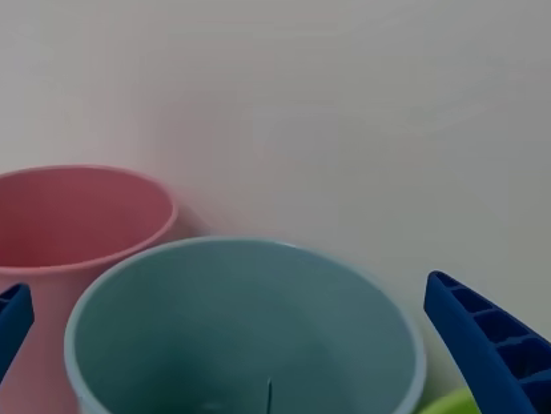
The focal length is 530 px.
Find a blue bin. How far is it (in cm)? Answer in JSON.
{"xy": [244, 381], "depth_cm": 34.2}
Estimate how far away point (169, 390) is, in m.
0.335
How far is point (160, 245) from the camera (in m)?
0.336
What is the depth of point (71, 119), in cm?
50.7
